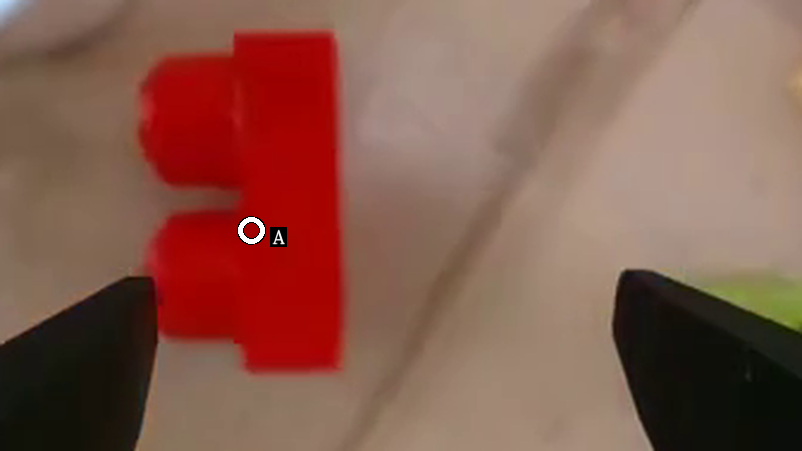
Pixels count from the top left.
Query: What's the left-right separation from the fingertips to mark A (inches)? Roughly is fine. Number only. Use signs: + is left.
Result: 1
